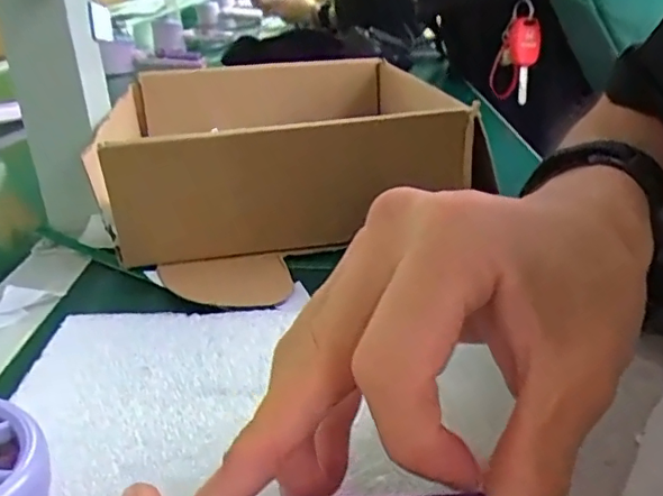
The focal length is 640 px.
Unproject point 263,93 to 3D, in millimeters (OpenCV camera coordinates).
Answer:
(-53, -121, 499)

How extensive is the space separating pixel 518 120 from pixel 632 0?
170mm

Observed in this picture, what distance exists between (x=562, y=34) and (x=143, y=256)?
0.587 m

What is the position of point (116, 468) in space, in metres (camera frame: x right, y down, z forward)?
(-0.070, 0.071, 0.206)

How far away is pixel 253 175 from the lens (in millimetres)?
331

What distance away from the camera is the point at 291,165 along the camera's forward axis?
33.3 cm

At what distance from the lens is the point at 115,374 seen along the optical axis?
24.8cm

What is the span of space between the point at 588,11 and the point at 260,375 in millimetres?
614

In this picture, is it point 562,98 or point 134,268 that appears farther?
point 562,98

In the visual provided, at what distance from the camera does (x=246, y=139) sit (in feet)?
1.044

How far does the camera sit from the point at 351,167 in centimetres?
34.3

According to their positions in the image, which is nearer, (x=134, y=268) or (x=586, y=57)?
(x=134, y=268)

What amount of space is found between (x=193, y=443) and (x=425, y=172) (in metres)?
0.202

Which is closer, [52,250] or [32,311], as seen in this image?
[32,311]

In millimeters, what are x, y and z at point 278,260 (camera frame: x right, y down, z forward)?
(-30, 7, 353)

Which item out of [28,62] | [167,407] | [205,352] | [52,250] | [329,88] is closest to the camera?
[167,407]

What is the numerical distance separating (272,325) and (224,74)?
0.277 metres

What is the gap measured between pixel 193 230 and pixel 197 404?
13.1 cm

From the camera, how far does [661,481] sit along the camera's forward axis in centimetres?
18.3

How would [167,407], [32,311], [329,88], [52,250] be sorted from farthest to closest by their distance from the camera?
[329,88]
[52,250]
[32,311]
[167,407]

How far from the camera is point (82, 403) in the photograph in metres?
0.233

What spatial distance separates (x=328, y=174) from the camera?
342mm

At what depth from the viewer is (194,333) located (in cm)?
27.3
